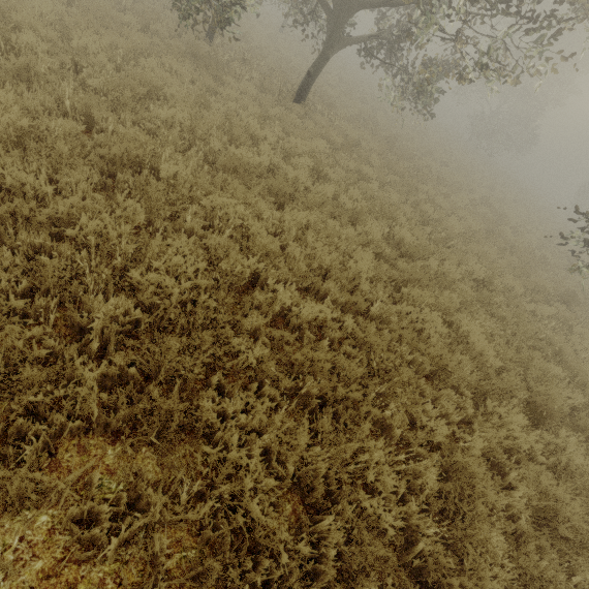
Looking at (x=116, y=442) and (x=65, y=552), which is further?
(x=116, y=442)

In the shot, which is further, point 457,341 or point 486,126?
point 486,126

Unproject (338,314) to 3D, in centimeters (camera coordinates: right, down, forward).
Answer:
(63, 29, 475)

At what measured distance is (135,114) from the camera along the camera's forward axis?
630 cm

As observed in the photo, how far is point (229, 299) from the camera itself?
13.4 ft

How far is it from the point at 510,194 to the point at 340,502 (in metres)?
25.9

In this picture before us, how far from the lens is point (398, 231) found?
307 inches

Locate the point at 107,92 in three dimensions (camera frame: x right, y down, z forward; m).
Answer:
(-3.47, -3.76, 6.11)

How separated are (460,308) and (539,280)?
17.9ft

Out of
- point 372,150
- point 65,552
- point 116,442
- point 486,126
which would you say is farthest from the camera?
point 486,126

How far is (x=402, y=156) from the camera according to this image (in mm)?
13661

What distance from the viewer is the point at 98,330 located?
10.1ft

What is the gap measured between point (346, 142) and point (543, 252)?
10382mm

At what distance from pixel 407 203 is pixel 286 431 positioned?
29.9 feet

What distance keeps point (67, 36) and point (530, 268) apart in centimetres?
1525

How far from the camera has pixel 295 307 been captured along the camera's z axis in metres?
4.44

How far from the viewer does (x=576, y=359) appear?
7635 mm

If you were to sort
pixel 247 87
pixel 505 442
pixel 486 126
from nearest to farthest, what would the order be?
pixel 505 442, pixel 247 87, pixel 486 126

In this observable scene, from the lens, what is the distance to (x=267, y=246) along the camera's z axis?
479 cm

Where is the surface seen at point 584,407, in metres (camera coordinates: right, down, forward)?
(5.81, 2.26, 6.63)

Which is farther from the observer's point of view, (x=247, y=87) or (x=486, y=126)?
(x=486, y=126)

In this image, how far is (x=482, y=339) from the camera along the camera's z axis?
6.18m
